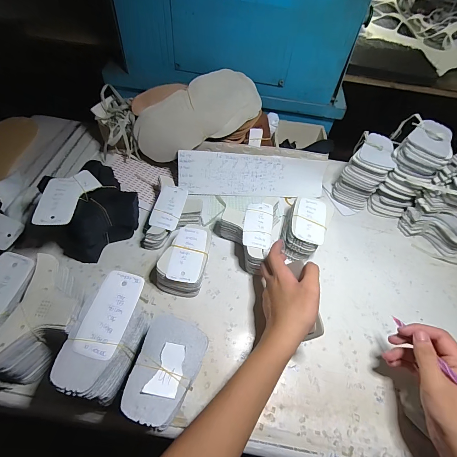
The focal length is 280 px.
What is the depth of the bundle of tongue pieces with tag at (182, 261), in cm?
48.4
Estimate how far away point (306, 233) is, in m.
0.500
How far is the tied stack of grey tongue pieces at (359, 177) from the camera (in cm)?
60.3
